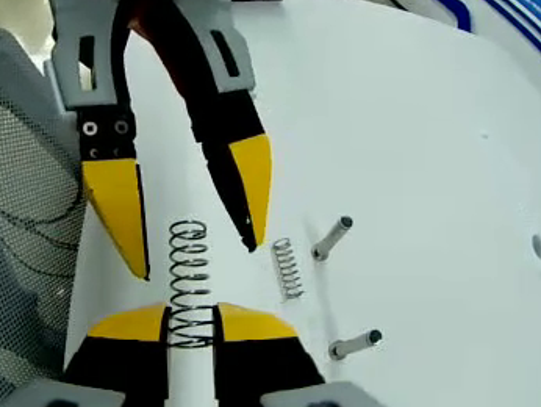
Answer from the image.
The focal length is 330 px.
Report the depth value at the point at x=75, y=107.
106 millimeters
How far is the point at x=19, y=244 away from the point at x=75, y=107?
194 millimeters
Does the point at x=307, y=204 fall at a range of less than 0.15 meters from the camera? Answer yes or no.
no
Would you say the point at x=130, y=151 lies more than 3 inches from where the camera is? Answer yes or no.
yes
